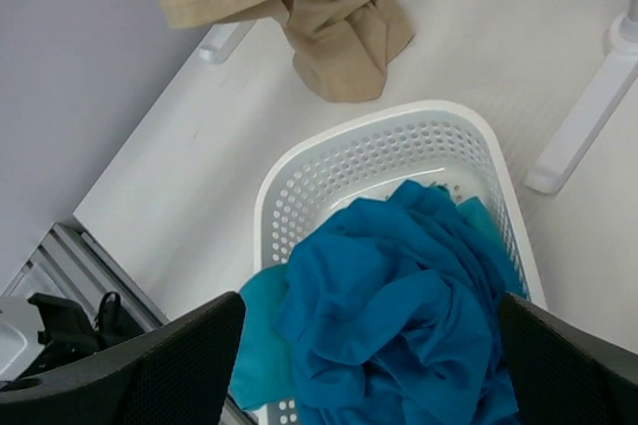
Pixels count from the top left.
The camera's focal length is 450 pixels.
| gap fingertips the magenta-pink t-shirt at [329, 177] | Not in frame |
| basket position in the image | [348, 150] |
